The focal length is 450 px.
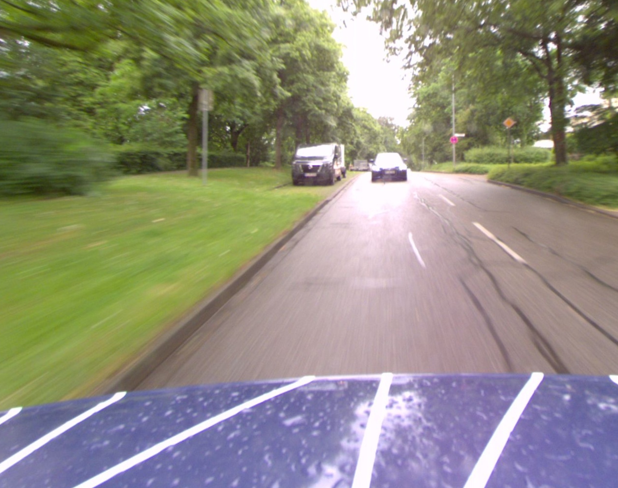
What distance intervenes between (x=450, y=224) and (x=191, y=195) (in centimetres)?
661

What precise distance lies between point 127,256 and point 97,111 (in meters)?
19.7

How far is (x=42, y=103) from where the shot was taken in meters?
18.3

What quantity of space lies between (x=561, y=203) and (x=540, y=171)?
188 inches

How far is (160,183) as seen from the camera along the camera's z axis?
1570 cm

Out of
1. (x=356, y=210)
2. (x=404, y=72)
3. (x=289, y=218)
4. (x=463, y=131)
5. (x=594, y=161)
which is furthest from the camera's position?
(x=463, y=131)

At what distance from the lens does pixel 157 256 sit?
6.44m

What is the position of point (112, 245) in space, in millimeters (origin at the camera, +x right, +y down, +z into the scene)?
(-2575, -52, 6768)

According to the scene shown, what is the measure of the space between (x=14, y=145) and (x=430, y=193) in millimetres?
11777

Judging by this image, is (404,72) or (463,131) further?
(463,131)

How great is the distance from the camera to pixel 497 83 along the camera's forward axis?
67.3 ft

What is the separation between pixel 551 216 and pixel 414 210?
3394mm

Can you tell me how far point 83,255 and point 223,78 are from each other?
34.6 feet

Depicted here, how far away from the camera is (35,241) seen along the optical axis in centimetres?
653

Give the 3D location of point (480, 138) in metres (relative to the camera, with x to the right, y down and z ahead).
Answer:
(16.07, -9.52, 38.31)

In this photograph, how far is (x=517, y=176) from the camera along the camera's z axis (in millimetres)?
17640

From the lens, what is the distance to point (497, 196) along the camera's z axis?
14.2 metres

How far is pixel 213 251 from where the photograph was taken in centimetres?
695

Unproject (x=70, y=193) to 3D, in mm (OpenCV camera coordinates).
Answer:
(-4067, -983, 8693)

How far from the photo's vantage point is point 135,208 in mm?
9081

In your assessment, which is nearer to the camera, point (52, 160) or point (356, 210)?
point (52, 160)

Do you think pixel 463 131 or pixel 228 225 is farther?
pixel 463 131

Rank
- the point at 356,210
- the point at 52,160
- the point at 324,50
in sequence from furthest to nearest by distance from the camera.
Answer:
the point at 324,50 → the point at 356,210 → the point at 52,160
